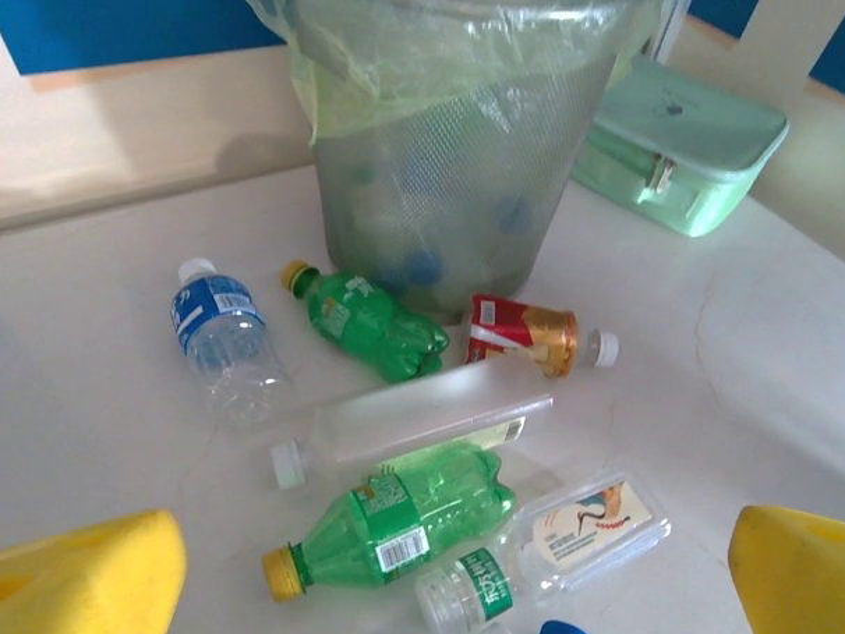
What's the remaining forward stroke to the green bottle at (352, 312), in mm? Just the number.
333

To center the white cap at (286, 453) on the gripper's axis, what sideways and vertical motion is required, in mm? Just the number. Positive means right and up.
[-111, -159]

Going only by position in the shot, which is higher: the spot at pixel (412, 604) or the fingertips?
the fingertips

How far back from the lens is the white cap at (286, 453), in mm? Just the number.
366

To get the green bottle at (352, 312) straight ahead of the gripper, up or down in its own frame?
down

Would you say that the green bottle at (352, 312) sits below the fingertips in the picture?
no

